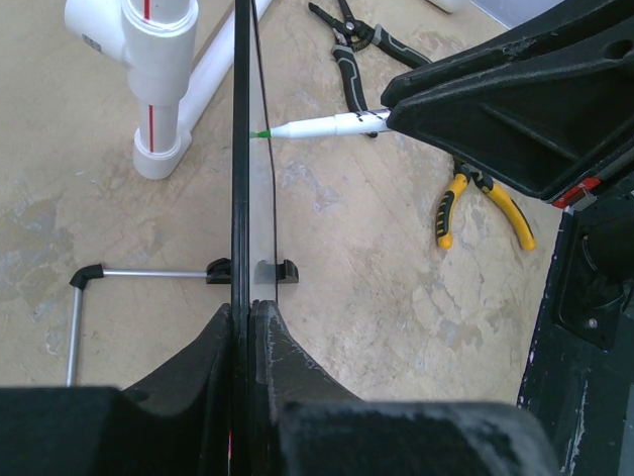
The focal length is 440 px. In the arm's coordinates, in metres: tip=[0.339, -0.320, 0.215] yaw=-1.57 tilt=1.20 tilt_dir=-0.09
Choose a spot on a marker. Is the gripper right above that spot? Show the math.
Marker: at (354, 122)
Spot straight below the gripper: (200, 354)
Gap right in the picture ~ 0.045 m
Gap up in the picture ~ 0.083 m
Picture right, in the arm's axes = (cos(yaw), sin(yaw)) = (cos(-1.57), sin(-1.57)) = (0.001, -1.000)
Picture up, in the arm's axes = (-sin(yaw), cos(yaw)) = (1.000, 0.001)
Move = gap right * picture right + gap up * picture up = 0.045 * (0.001, -1.000) + 0.083 * (1.000, 0.001) = (0.083, -0.045) m
Goal = tip + move = (0.339, -0.320) + (0.083, -0.045) = (0.422, -0.365) m
Distance to move = sqrt(0.083**2 + (-0.045)**2) = 0.094 m
Lined up (within 0.02 m)? 0.094 >= 0.02, so no
